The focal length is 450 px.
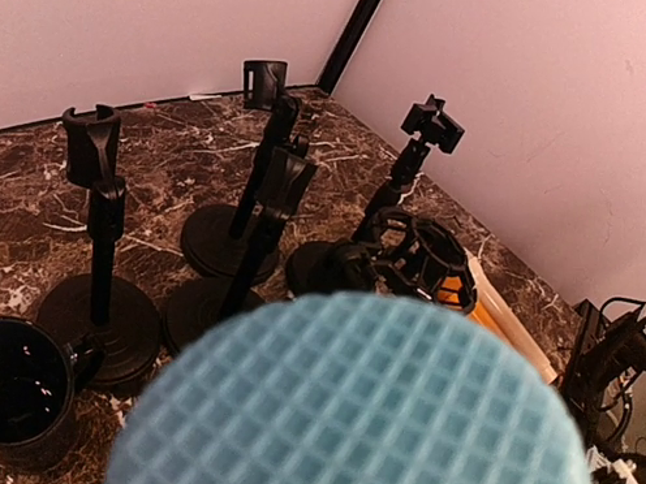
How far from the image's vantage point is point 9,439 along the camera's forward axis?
0.826ft

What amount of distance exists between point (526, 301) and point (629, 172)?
301mm

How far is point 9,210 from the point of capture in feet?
1.262

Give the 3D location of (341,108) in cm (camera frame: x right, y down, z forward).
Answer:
(3.8, -27.1, 88.1)

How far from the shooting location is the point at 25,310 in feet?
1.078

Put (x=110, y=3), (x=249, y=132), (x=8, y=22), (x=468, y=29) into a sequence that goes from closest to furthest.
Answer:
1. (x=8, y=22)
2. (x=110, y=3)
3. (x=249, y=132)
4. (x=468, y=29)

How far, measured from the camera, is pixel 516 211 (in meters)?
0.813

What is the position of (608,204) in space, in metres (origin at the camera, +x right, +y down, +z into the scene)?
(0.516, -0.062, 0.693)

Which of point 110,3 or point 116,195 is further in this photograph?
point 110,3

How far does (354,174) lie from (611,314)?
22.58 inches

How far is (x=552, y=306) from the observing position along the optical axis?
2.299ft

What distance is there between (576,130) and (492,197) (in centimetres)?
21.5

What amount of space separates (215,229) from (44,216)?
18.9 cm

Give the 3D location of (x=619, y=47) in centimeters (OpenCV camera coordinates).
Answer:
(50.5, -32.7, 59.4)

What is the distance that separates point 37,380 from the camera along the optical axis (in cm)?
27.7

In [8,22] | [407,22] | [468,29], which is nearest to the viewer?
[8,22]

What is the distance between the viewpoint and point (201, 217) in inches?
19.23

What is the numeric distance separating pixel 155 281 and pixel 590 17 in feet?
2.553

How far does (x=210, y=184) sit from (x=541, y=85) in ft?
1.952

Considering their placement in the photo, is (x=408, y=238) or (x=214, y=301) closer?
(x=408, y=238)

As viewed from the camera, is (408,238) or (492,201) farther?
(492,201)

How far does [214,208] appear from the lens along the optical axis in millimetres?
506

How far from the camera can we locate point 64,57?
47.7cm
